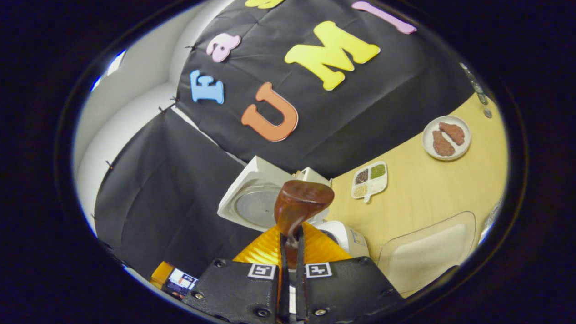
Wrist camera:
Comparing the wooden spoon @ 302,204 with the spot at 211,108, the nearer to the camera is the wooden spoon @ 302,204.
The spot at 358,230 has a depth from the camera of 407 mm.
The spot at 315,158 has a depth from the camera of 780 mm.
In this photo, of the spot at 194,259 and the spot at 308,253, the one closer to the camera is the spot at 308,253.
